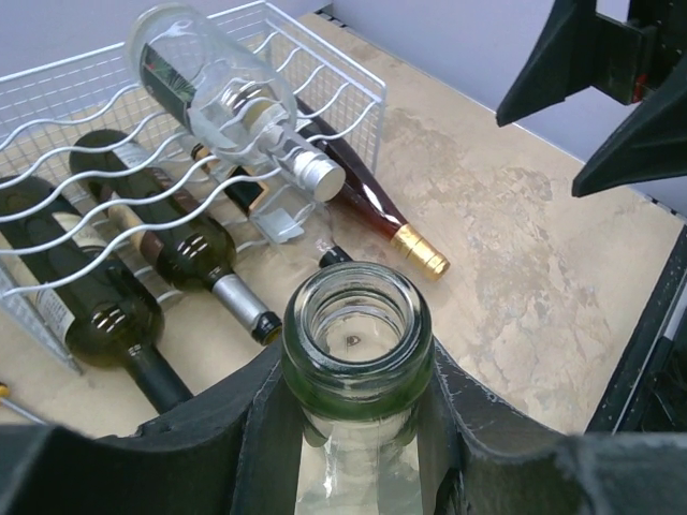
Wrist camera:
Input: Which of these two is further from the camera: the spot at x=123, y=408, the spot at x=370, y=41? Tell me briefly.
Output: My answer is the spot at x=370, y=41.
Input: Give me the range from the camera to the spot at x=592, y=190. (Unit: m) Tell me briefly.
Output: I'd estimate 0.254 m.
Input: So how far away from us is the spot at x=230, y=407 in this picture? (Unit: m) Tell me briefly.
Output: Maybe 0.084 m.
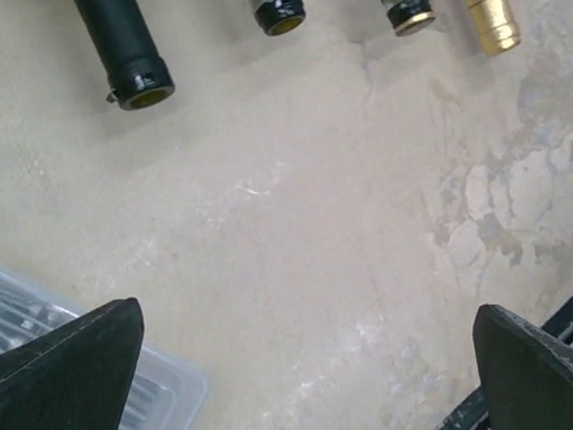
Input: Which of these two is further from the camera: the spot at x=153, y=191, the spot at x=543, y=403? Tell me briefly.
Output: My answer is the spot at x=153, y=191.
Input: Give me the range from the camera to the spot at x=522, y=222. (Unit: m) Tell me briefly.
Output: I'd estimate 0.431 m.
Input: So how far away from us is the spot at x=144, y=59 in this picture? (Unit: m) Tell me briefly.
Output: Maybe 0.277 m.
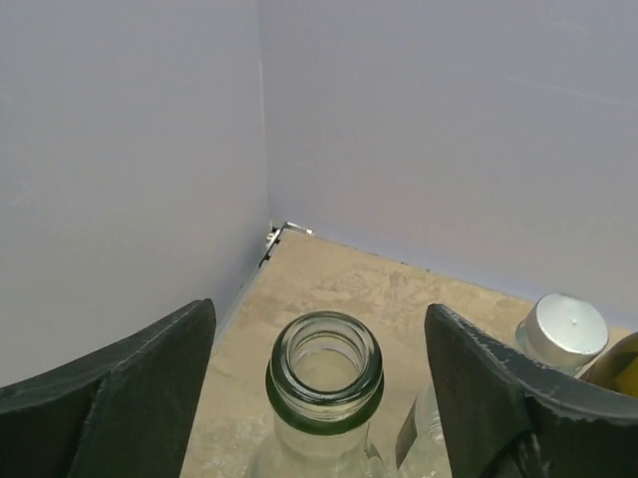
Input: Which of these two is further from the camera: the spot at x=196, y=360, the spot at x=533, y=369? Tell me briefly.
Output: My answer is the spot at x=196, y=360.
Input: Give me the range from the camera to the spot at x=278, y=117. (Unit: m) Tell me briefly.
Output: I'd estimate 0.465 m.
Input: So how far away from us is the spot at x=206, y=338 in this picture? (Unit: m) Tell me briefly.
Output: Maybe 0.142 m.
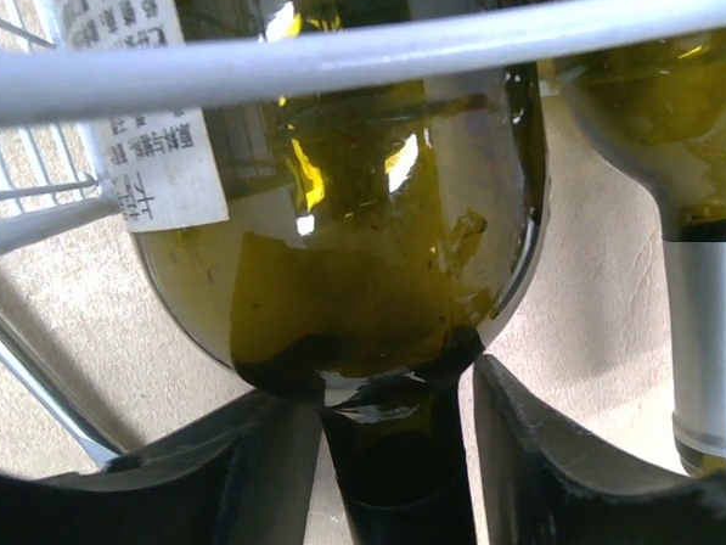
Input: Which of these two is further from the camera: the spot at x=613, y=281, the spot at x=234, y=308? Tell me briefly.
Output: My answer is the spot at x=613, y=281.
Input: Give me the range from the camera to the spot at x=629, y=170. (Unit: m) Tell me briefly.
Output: I'd estimate 0.117 m.
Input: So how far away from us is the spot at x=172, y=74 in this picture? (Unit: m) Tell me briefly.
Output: Maybe 0.047 m.
